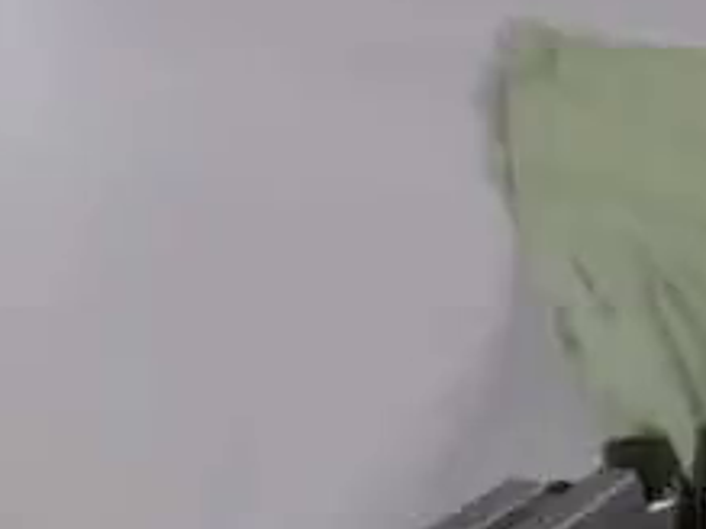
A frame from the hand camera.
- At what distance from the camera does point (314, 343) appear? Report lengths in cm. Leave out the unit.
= 32.1
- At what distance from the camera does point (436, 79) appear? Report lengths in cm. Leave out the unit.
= 45.0
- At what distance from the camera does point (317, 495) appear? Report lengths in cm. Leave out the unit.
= 27.6
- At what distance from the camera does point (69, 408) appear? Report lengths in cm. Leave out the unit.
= 30.5
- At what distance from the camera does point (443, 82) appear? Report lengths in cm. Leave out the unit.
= 44.8
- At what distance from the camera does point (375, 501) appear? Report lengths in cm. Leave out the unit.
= 27.3
